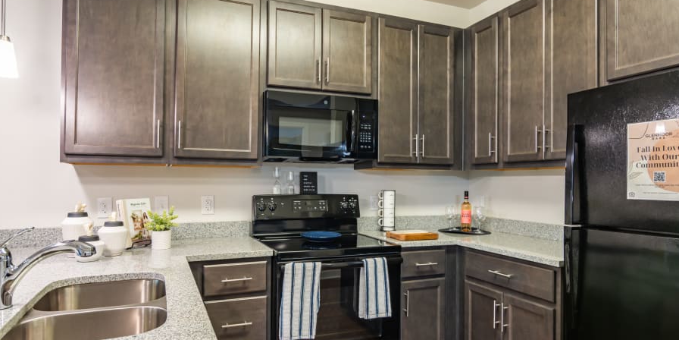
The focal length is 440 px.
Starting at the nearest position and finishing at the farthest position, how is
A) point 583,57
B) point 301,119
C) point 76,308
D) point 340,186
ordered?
point 76,308, point 583,57, point 301,119, point 340,186

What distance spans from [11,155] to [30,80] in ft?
1.31

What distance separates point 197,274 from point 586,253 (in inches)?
65.4

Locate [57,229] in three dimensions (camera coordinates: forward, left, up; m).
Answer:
(2.34, 1.48, -0.31)

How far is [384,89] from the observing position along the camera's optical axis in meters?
2.68

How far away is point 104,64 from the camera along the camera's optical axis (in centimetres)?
215

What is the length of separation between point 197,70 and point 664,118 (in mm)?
2050

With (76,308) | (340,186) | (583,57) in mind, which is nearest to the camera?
(76,308)

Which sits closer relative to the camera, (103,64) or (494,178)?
(103,64)

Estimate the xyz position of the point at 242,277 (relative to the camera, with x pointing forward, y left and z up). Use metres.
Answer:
(2.13, 0.47, -0.52)

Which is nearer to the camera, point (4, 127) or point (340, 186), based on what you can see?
point (4, 127)

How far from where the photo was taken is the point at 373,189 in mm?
3023

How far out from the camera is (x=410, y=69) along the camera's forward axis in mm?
2738

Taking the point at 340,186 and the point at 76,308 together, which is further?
the point at 340,186

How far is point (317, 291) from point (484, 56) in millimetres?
1754

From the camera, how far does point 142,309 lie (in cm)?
143

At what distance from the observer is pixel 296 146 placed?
96.9 inches

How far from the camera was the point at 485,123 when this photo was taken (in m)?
2.70

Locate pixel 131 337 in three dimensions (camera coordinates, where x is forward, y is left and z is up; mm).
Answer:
(1033, 482, -388)

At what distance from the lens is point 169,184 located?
2.56 meters

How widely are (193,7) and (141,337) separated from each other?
71.1 inches

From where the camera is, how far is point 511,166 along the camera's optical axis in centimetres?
253

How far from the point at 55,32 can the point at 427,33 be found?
212cm
